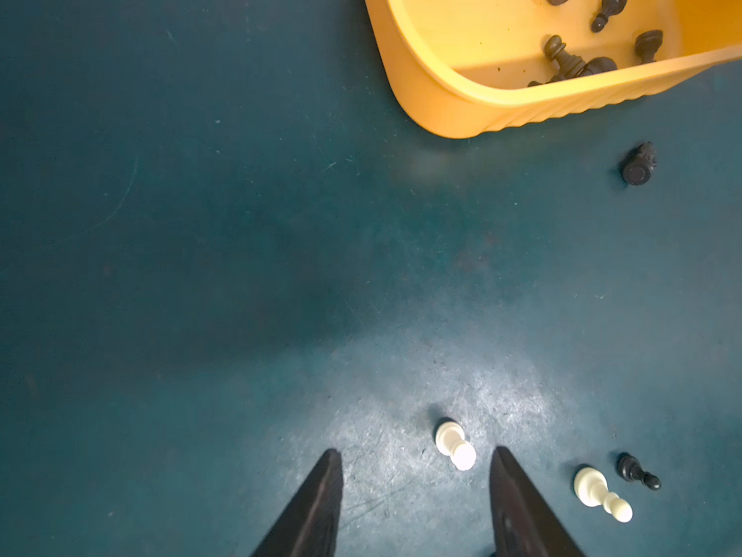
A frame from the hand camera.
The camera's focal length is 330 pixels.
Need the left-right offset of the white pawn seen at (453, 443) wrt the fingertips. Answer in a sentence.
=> The left-right offset of the white pawn seen at (453, 443) with respect to the end effector is 2.2cm to the right.
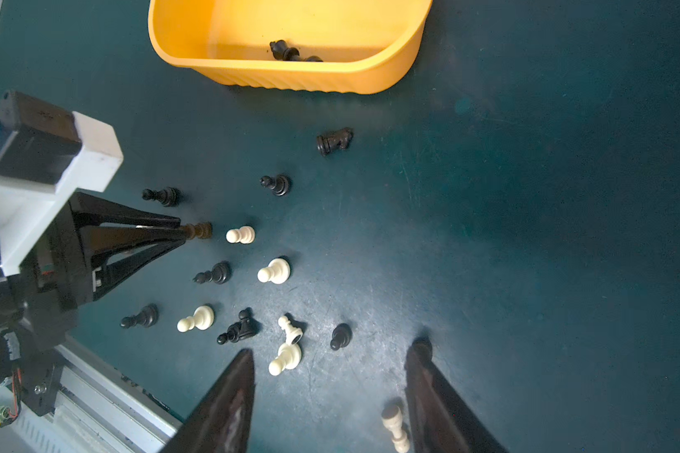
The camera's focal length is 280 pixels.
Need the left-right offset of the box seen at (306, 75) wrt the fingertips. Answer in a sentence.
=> The left-right offset of the box seen at (306, 75) with respect to the end effector is 1.3cm to the left.
